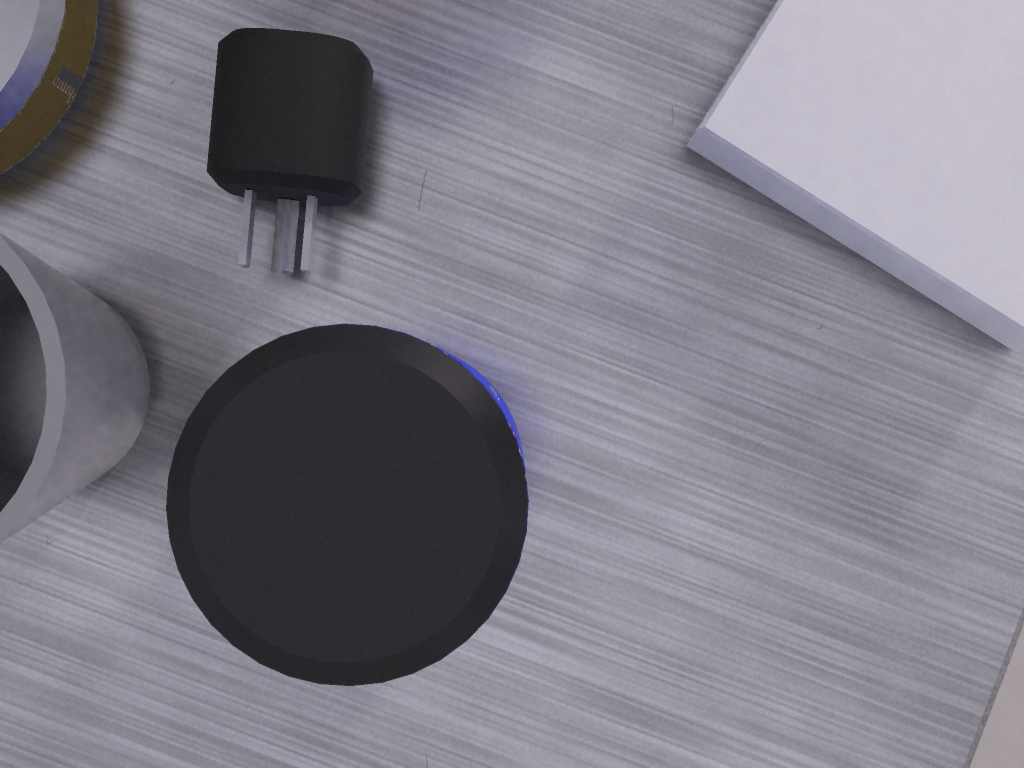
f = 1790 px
- Compute the depth of the charger at [289, 130] in camera coordinates. [centimeters] A rough figure will do.
= 35
- Compute the depth of the can at [348, 504] in camera coordinates. [centimeters] A rough figure will do.
= 26
- Compute the depth of the point at [245, 47] in camera coordinates. [centimeters] A rough figure will do.
= 36
- Compute the depth of the point at [802, 155] in camera coordinates. [centimeters] A rough figure will do.
= 36
- Compute the depth of the point at [97, 158] in camera coordinates. [centimeters] A rough figure will do.
= 39
- Compute the depth of the point at [111, 429] in camera coordinates. [centimeters] A rough figure will do.
= 34
- What is the distance between the camera and the point at [337, 92]? [centimeters] A rough figure will do.
= 36
